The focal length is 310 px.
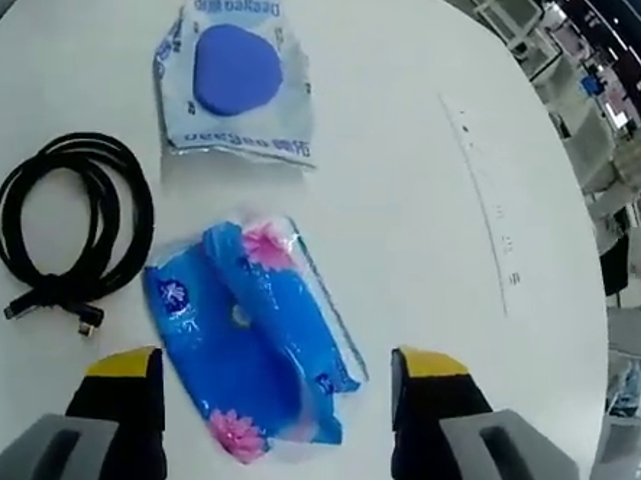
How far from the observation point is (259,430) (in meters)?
0.148

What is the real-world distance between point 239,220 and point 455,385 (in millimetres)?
160

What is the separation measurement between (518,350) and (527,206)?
0.213 m

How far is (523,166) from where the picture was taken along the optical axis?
41.6 cm

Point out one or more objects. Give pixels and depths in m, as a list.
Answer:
- blue tissue pack [249, 340]: 0.157 m

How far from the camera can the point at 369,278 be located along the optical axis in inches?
8.86

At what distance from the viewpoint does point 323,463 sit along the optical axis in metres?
0.169

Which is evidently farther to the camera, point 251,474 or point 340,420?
point 340,420

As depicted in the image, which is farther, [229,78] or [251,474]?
[229,78]

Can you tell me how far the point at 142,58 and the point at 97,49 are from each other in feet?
0.164

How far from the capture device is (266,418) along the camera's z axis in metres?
0.150

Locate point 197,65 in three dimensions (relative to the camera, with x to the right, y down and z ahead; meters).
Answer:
(-0.096, -0.143, 0.205)

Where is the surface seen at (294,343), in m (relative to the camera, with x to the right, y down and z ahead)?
(-0.013, 0.057, 0.162)

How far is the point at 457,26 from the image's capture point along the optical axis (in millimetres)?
541

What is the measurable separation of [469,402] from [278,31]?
320 millimetres

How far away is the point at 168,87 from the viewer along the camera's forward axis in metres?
0.188

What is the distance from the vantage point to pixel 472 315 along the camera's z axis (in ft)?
0.866

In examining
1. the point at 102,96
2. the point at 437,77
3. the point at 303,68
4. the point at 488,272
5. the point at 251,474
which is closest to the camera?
the point at 251,474
